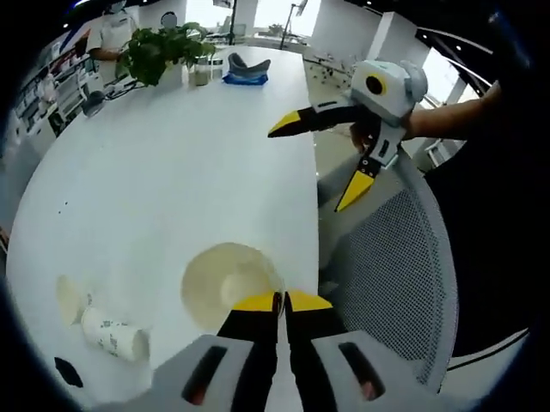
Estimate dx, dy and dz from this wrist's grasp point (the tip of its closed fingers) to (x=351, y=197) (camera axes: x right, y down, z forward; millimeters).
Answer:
(76, -59, 49)

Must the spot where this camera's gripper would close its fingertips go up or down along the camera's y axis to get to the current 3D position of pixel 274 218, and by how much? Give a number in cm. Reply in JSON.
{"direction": "up", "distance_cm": 3.0}

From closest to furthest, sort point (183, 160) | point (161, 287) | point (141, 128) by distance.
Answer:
1. point (161, 287)
2. point (183, 160)
3. point (141, 128)

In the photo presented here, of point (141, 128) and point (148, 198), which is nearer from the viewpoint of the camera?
point (148, 198)

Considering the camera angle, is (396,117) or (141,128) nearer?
(396,117)

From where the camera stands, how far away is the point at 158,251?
9.00 inches

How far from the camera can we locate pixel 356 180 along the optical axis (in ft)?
0.573

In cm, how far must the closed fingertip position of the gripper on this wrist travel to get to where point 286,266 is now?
14.1

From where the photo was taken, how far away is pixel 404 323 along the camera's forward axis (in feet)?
0.502

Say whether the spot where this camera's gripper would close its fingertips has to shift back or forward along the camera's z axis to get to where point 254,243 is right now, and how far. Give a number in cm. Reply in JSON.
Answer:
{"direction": "forward", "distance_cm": 14.6}

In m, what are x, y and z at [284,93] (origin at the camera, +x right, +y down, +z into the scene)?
(0.018, -0.418, 0.582)

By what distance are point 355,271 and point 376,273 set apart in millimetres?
39

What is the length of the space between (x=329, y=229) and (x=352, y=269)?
88 millimetres

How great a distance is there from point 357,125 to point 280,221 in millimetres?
193

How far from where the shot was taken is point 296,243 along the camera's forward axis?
0.283m

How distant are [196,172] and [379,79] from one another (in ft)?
1.083

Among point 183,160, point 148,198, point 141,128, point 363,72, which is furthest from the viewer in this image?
point 141,128

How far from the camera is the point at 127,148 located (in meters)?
0.322

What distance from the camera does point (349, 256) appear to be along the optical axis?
0.892 ft

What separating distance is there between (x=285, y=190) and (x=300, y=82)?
64.8cm

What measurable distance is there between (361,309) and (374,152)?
0.710 feet

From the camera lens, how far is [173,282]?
0.693ft

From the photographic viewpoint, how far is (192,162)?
0.332 m

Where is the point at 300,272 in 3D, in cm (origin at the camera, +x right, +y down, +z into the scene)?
(3.2, 9.9, 25.8)

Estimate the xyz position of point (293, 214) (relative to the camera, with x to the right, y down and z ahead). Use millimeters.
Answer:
(24, 14, 310)

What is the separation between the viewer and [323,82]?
3011 millimetres

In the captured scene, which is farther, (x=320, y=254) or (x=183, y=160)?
(x=183, y=160)
